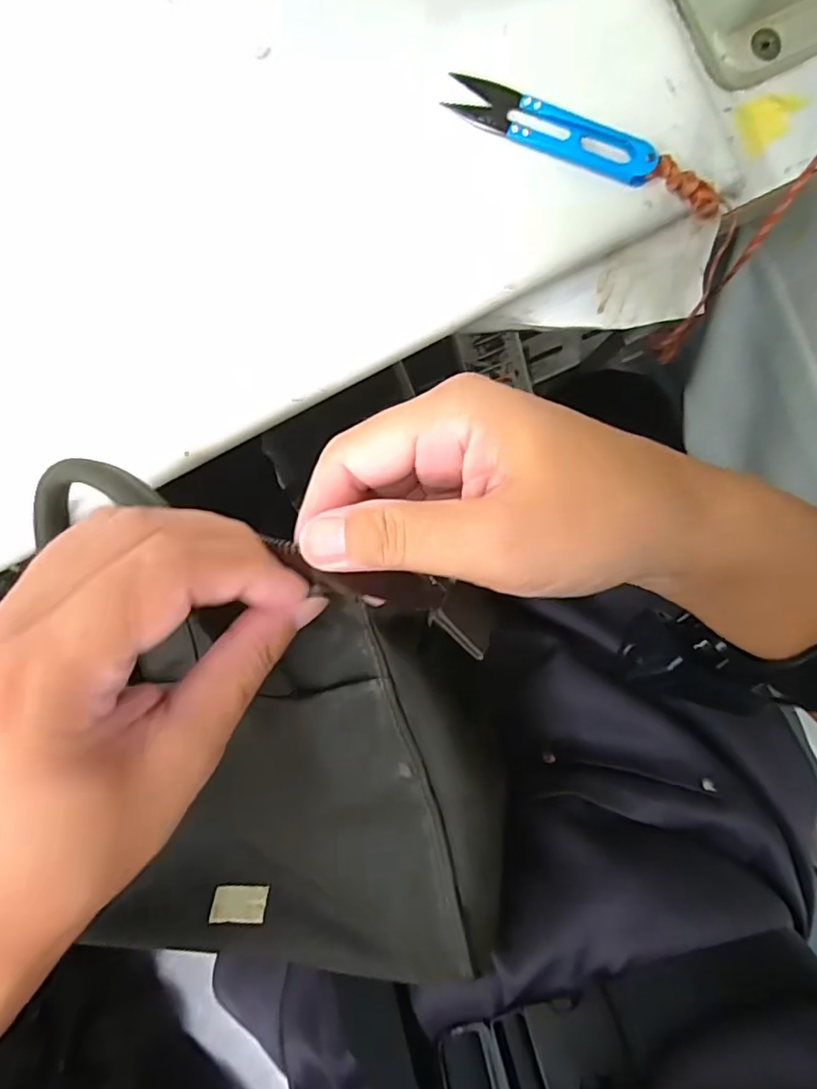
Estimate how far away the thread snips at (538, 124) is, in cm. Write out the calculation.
Edge pixels: (451, 77), (659, 158)
Actual size ≈ 10.4 cm
Size in the image = √((659 − 451)² + (158 − 77)²) = 223 px
Focal length ≈ 560 px
Distance = focal length × actual size ÷ size in the image = 560 × 10.4 ÷ 223 = 26.1 cm
